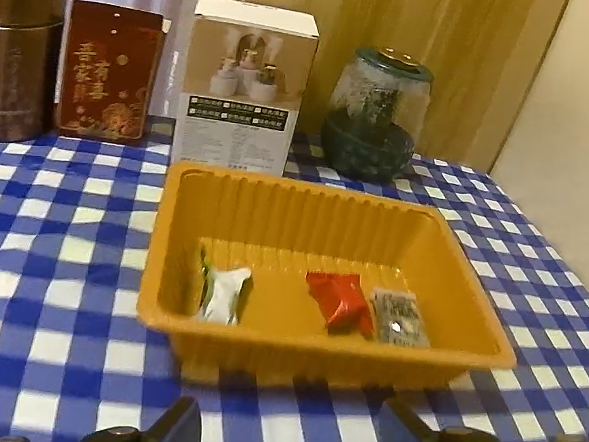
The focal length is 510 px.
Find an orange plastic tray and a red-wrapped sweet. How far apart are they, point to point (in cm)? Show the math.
Orange plastic tray: pixel (285, 228), depth: about 48.2 cm
Red-wrapped sweet: pixel (338, 293), depth: about 41.7 cm
Offset across the image: about 7.5 cm
Depth offset = 48.2 - 41.7 = 6.5 cm
Total distance = sqrt(offset across the image^2 + depth offset^2) = sqrt(7.5^2 + 6.5^2) = 9.9 cm
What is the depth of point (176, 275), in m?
0.37
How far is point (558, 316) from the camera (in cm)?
53.9
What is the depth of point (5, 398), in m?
0.28
